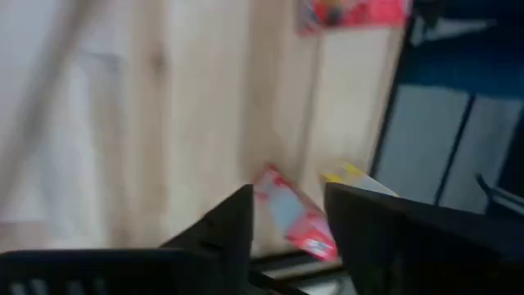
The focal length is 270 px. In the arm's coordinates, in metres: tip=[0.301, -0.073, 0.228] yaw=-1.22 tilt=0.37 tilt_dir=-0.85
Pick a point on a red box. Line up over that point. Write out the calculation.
Red box: at (291, 215)
Going straight down, the gripper lands at: (208, 127)
Gap right in the image: about 0.074 m
Gap up in the image: about -0.090 m
Image right, in the arm's axes = (cos(yaw), sin(yaw)) = (cos(-1.22), sin(-1.22)) = (0.344, -0.939)
Image up, in the arm's axes = (-sin(yaw), cos(yaw)) = (0.939, 0.344)
Move = gap right * image right + gap up * image up = 0.074 * (0.344, -0.939) + (-0.090) * (0.939, 0.344) = (-0.059, -0.100) m
Goal = tip + move = (0.301, -0.073) + (-0.059, -0.100) = (0.242, -0.173) m
Distance to move = sqrt((-0.059)^2 + (-0.100)^2) = 0.116 m
Already lined up (within 0.02 m)? 0.116 >= 0.02, so no
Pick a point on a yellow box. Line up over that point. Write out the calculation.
Yellow box: at (353, 177)
Going straight down, the gripper lands at: (208, 127)
Gap right in the image: about 0.212 m
Gap up in the image: about -0.086 m
Image right, in the arm's axes = (cos(yaw), sin(yaw)) = (cos(-1.22), sin(-1.22)) = (0.344, -0.939)
Image up, in the arm's axes = (-sin(yaw), cos(yaw)) = (0.939, 0.344)
Move = gap right * image right + gap up * image up = 0.212 * (0.344, -0.939) + (-0.086) * (0.939, 0.344) = (-0.008, -0.229) m
Goal = tip + move = (0.301, -0.073) + (-0.008, -0.229) = (0.293, -0.302) m
Distance to move = sqrt((-0.008)^2 + (-0.229)^2) = 0.229 m
Already lined up (within 0.02 m)? 0.229 >= 0.02, so no
